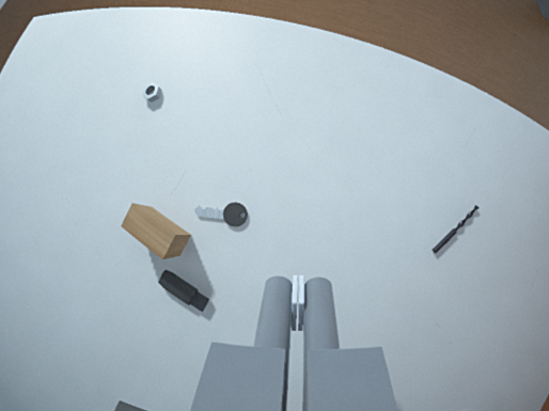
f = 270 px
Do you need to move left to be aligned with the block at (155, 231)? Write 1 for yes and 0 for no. 1
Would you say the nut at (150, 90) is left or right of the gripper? Left
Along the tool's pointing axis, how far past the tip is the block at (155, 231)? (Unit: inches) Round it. 2 inches
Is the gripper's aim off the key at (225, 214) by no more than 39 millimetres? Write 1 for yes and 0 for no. 0
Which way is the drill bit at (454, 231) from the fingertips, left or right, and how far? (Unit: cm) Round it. Right 13 centimetres
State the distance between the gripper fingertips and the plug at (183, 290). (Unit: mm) 120 millimetres
